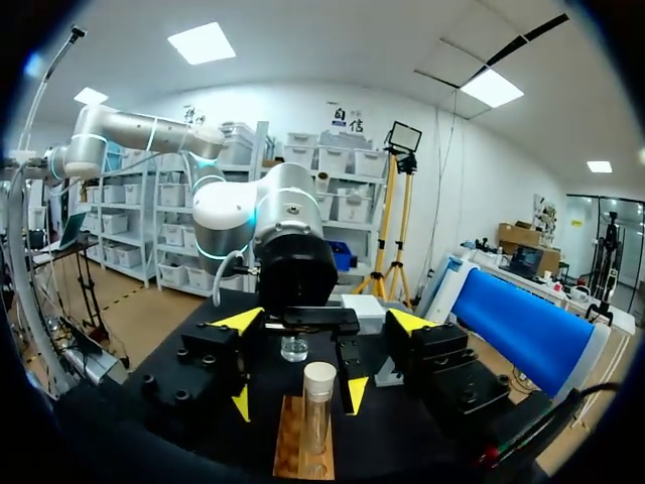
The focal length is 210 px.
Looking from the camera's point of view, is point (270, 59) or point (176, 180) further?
point (176, 180)

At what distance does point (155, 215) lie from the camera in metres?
1.73

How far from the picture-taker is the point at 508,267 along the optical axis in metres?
1.44

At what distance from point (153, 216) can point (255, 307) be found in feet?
6.64

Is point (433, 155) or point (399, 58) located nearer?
point (399, 58)

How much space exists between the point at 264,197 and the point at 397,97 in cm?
271.3

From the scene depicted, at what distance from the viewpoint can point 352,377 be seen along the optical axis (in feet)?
0.53

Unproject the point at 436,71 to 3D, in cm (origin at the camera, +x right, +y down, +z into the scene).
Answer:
(113.0, -168.2, 146.3)

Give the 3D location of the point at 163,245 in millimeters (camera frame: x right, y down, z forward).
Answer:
(-1780, 108, 1830)

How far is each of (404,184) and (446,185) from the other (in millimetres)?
655

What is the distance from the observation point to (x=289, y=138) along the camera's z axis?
1.81 meters

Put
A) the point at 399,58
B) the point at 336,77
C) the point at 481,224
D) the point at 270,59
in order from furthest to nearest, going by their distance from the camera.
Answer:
the point at 481,224 → the point at 336,77 → the point at 270,59 → the point at 399,58

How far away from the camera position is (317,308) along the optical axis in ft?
0.67

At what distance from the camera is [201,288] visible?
1.90m

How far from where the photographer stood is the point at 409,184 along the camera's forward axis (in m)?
1.90

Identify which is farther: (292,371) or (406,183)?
(406,183)

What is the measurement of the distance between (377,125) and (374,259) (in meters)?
1.56

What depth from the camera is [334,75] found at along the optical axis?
195.4 centimetres

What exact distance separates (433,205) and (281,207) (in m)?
2.54

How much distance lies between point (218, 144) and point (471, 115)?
3.14m

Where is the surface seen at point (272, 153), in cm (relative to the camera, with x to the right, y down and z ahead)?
(-59.1, -89.8, 216.6)

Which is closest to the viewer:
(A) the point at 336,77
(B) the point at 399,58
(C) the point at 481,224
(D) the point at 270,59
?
(B) the point at 399,58

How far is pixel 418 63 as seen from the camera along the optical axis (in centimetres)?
143.3
